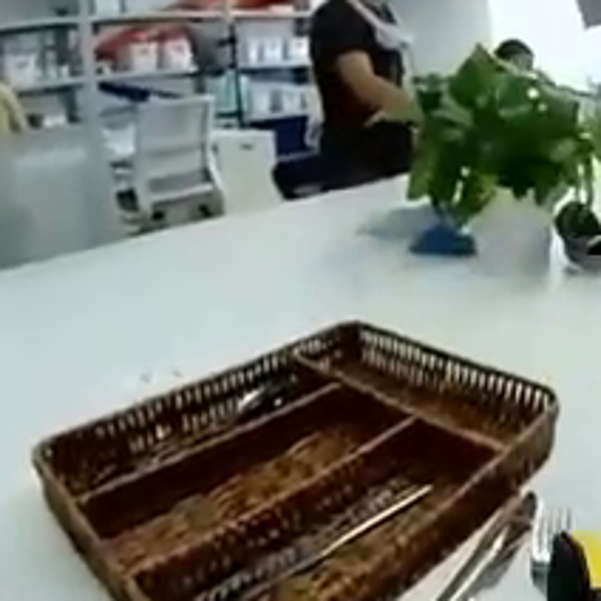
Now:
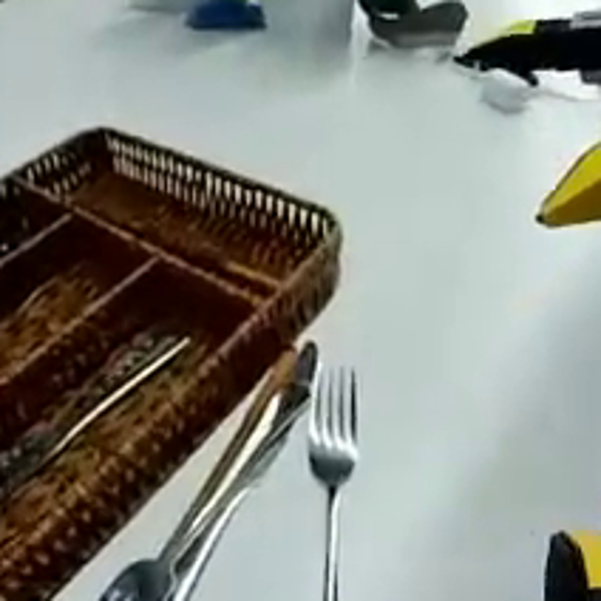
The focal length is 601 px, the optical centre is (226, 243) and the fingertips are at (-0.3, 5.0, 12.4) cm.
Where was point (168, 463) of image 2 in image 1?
[419, 569]
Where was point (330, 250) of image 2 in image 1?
[550, 418]
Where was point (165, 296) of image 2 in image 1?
[415, 451]
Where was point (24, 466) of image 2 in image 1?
[291, 565]
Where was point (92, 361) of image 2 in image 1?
[354, 494]
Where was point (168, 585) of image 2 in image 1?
out of view
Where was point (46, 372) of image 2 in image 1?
[318, 496]
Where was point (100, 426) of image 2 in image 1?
[361, 540]
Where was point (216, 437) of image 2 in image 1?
[458, 554]
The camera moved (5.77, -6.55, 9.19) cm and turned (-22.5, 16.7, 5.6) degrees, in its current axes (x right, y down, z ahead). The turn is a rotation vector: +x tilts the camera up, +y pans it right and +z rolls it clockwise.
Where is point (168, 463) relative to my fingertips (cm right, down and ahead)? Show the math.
Match in image 1: (419, 569)
Lens distortion: too large to triangulate
Depth ≈ 29.9 cm
Right of the camera ≈ -3.0 cm
Down from the camera ≈ 11.5 cm
From the fingertips = (right, down, depth) − fingertips = (-3.0, 11.5, 29.9) − (-0.3, 5.0, 12.4) = (-2.7, 6.5, 17.5) cm
Is that point where the fingertips would close? no
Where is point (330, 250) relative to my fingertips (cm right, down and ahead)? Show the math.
Match in image 1: (550, 418)
Lens distortion: too large to triangulate
Depth ≈ 37.2 cm
Right of the camera = (x − centre x) × depth ÷ focal length = (330 − 226) × 37.2 ÷ 601 = 6.4 cm
Down from the camera = (y − centre y) × depth ÷ focal length = (250 − 243) × 37.2 ÷ 601 = 0.4 cm
From the fingertips = (right, down, depth) − fingertips = (6.4, 0.4, 37.2) − (-0.3, 5.0, 12.4) = (6.7, -4.6, 24.8) cm
Is that point where the fingertips would close? no
